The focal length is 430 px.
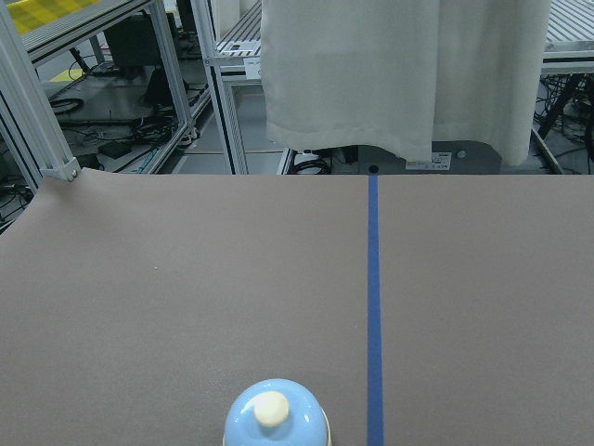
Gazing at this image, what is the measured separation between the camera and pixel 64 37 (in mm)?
1436

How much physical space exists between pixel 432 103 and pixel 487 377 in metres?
0.79

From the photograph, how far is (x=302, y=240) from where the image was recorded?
17.03 inches

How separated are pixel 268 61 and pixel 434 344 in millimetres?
848

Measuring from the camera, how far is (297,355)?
0.33 m

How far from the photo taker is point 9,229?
487mm

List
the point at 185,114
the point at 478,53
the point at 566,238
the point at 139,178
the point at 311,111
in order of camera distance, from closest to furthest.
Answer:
the point at 566,238 → the point at 139,178 → the point at 478,53 → the point at 311,111 → the point at 185,114

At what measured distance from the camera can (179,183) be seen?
1.765ft

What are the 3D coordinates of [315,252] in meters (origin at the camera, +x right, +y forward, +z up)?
(0.018, 0.417, -0.027)

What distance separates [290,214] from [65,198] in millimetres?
284

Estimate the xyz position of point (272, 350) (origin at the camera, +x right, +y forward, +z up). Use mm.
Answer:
(-19, 331, -97)

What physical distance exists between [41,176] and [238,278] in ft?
1.21

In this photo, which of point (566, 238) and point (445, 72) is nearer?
point (566, 238)

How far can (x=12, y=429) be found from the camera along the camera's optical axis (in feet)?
0.97

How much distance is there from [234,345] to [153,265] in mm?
136

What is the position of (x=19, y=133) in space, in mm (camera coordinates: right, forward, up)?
(-342, 530, 113)

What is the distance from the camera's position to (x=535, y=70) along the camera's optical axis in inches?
34.43

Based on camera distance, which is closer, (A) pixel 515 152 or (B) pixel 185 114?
(A) pixel 515 152

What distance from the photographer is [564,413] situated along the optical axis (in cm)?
27.1

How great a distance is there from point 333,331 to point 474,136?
2.920 ft

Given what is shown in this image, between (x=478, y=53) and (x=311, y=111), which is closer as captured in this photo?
(x=478, y=53)

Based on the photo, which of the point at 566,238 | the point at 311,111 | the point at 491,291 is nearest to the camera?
the point at 491,291

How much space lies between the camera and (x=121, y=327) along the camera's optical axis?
0.36 meters
